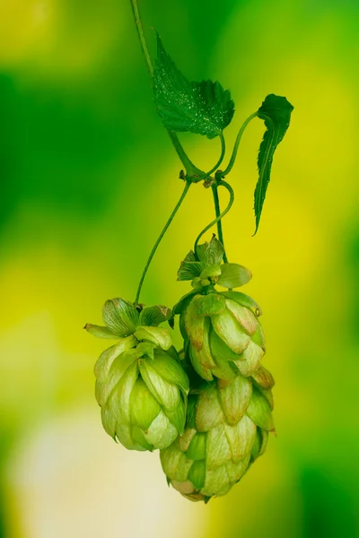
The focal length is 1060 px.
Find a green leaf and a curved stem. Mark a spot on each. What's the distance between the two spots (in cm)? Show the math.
Green leaf: at (268, 145), depth: about 26.7 cm
Curved stem: at (160, 239), depth: about 26.9 cm
Offset in the image plane: about 3.6 cm
Depth offset = 26.9 - 26.7 = 0.2 cm
Distance = sqrt(offset in the image plane^2 + depth offset^2) = sqrt(3.6^2 + 0.2^2) = 3.6 cm
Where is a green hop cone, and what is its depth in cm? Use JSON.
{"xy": [139, 377], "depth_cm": 24.6}
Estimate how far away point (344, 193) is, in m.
0.338
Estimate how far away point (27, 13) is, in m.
0.348
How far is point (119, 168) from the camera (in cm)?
34.5
